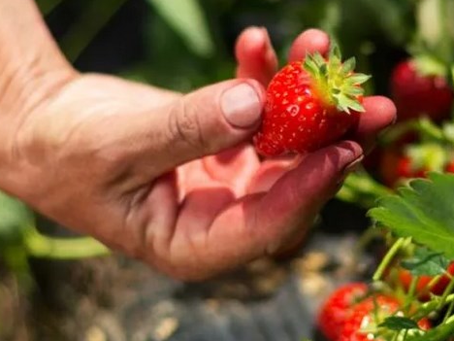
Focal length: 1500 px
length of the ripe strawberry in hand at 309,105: 4.5 cm
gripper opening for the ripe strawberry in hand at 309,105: 3.2 cm
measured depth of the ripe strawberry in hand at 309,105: 51.9 cm
